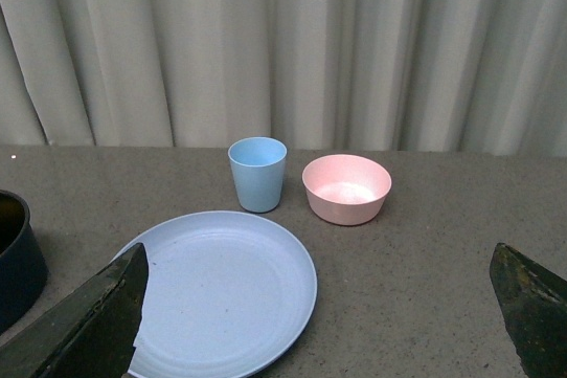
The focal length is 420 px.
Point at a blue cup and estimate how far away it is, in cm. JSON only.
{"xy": [256, 157], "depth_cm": 58.7}
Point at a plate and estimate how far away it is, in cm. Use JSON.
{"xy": [232, 285], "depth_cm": 45.1}
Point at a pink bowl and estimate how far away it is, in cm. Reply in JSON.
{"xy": [346, 186], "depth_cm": 61.2}
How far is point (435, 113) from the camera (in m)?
0.699
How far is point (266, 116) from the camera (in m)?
0.716
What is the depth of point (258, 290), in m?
0.443
